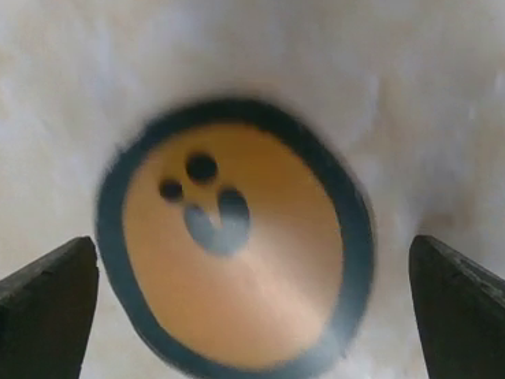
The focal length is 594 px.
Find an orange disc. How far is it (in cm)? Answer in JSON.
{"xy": [234, 243], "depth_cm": 16.8}
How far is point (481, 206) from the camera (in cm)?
14.3
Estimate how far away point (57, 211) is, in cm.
18.5
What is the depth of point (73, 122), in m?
0.172
